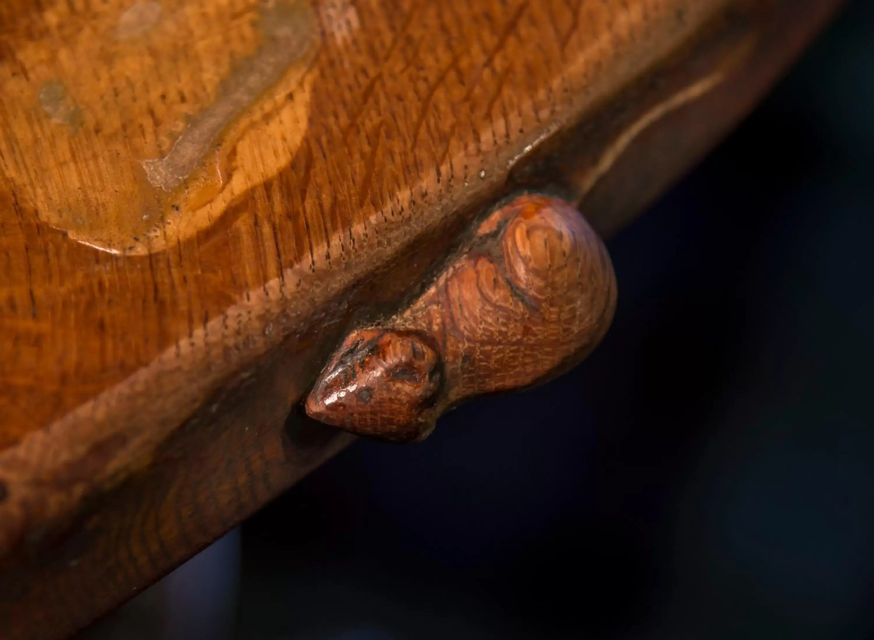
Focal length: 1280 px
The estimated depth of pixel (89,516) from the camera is 147 millimeters.
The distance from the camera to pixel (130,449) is 147 millimeters.
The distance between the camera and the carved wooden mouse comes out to 159 millimeters.
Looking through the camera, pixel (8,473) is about 141 millimeters away.
